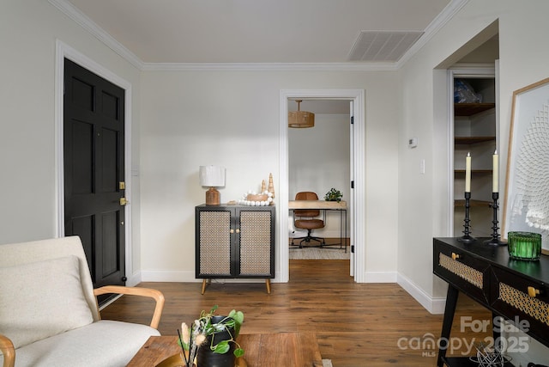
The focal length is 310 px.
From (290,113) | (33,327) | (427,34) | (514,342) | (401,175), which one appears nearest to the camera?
(33,327)

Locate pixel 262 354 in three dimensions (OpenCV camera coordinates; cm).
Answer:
(-5, 70, 126)

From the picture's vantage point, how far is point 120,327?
157cm

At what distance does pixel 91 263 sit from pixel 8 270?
1285mm

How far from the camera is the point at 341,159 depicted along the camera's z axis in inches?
246

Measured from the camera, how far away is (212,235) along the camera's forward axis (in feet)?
10.4

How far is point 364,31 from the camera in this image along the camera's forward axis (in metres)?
2.71

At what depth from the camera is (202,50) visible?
10.3ft

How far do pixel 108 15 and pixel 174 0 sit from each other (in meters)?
0.65

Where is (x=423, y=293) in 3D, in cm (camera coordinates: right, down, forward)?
(140, 103, 288)

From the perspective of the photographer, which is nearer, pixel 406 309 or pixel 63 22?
pixel 63 22

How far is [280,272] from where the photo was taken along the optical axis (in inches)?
140

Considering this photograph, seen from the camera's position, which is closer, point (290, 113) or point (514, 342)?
point (514, 342)

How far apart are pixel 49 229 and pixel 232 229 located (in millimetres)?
1542

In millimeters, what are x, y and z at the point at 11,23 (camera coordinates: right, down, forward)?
(-1597, -969, 1859)

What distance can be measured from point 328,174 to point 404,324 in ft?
13.0

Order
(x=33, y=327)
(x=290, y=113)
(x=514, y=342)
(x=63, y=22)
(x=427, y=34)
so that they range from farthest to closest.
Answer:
(x=290, y=113) → (x=427, y=34) → (x=63, y=22) → (x=514, y=342) → (x=33, y=327)

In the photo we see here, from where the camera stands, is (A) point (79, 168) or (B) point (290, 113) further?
(B) point (290, 113)

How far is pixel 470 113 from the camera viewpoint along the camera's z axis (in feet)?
10.5

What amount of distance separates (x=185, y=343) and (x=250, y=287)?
7.94ft

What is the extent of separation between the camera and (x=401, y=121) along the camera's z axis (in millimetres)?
3453

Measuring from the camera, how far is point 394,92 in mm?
3543

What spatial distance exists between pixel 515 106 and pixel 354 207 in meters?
2.08
